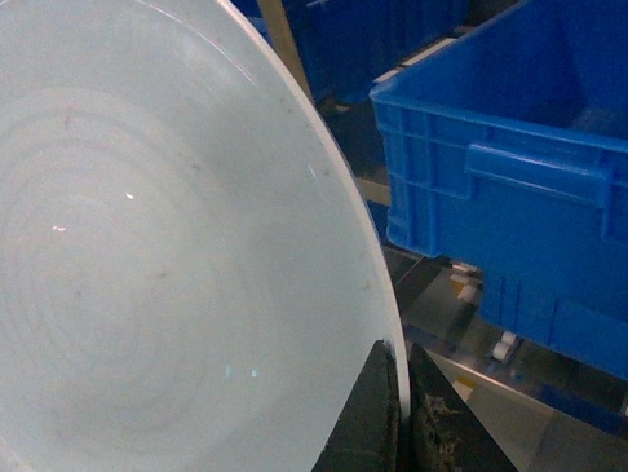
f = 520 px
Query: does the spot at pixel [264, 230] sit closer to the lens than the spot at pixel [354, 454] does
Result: No.
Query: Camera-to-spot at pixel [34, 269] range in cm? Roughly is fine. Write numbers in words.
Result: Fourteen centimetres.
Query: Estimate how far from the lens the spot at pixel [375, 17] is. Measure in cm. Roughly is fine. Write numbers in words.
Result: Ninety-three centimetres.
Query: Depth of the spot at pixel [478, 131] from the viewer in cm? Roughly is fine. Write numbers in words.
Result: Forty centimetres.
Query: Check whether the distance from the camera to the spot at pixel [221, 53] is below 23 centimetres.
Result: Yes.
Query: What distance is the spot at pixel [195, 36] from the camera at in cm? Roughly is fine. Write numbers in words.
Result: Ten centimetres.
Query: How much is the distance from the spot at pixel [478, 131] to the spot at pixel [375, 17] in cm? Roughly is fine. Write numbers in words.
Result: Sixty-two centimetres.
